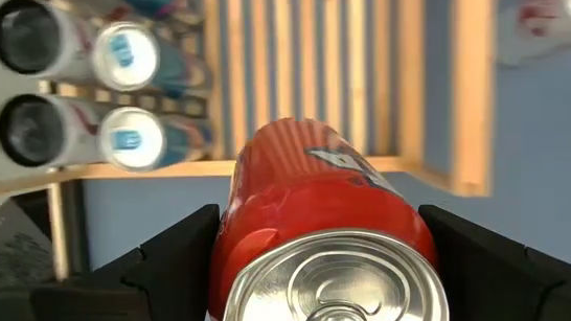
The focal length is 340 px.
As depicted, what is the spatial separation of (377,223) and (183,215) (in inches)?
14.19

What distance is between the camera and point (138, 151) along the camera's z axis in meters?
0.271

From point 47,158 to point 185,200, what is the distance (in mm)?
169

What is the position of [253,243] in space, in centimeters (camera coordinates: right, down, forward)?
(-0.7, 1.9, 7.6)

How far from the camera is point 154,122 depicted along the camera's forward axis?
0.882ft

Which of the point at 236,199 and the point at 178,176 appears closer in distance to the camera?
the point at 236,199

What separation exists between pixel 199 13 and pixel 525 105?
381mm

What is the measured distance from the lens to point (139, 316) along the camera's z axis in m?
0.058

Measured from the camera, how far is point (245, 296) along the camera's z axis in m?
0.074

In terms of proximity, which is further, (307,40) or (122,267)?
(307,40)

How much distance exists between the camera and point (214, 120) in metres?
0.396

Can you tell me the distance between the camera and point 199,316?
85mm

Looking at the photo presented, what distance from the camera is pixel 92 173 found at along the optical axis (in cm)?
39.5

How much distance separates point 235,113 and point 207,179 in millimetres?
85

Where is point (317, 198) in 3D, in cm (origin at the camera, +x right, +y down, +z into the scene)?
(0.7, 0.9, 7.9)

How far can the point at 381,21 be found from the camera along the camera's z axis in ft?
1.250

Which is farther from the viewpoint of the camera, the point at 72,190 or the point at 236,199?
the point at 72,190

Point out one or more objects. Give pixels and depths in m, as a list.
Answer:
- red soda can [232, 232]: 0.082 m
